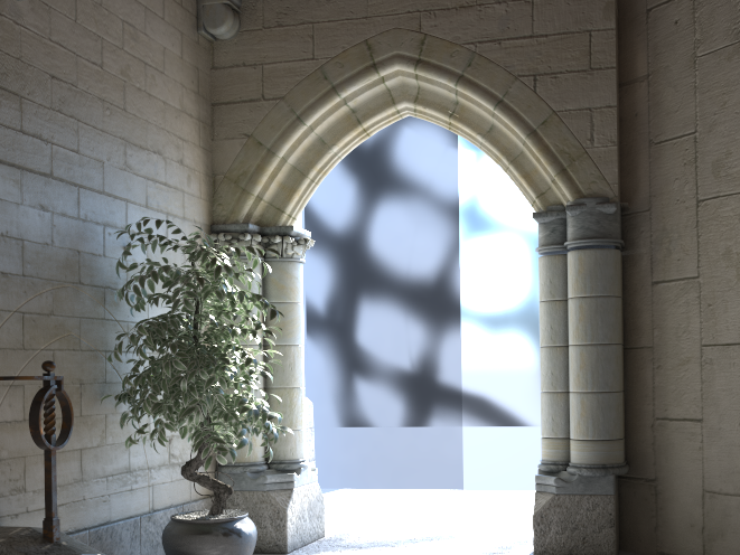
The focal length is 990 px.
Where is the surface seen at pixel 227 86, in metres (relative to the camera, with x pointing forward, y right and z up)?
(5.45, -0.75, 1.00)

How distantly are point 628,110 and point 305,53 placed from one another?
1.69 metres

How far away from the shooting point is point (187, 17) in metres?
5.27

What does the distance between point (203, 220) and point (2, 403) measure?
185cm

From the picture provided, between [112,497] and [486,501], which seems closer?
[112,497]

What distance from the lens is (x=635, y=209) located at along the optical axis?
16.3 ft

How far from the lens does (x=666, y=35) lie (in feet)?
15.9

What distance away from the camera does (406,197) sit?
7059mm

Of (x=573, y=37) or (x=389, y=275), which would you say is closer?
(x=573, y=37)

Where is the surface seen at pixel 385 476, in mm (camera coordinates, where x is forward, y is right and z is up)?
(11270, 176, -2283)

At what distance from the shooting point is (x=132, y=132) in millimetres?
4676

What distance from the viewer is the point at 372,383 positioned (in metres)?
7.01

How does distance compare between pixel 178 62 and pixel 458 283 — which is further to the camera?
pixel 458 283

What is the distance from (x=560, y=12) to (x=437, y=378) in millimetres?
2802

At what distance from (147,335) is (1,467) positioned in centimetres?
76

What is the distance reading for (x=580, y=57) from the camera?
491 cm

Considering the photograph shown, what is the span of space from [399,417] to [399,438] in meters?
4.43

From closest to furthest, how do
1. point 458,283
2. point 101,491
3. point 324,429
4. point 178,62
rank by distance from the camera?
1. point 101,491
2. point 178,62
3. point 458,283
4. point 324,429

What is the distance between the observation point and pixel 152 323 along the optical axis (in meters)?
4.08

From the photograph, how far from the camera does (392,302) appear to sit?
702cm

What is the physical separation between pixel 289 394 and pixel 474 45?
205 centimetres

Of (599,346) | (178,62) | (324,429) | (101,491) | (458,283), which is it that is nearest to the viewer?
(101,491)

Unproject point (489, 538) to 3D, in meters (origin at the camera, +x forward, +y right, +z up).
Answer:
(5.40, 0.67, -1.46)
